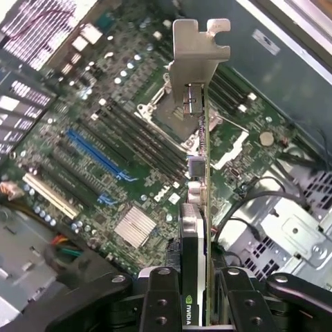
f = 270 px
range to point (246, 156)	14.7 inches
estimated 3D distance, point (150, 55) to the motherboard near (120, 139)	4.8 inches
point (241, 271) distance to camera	4.2 inches
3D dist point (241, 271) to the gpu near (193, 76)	3.8 inches
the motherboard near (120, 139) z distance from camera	14.8 inches
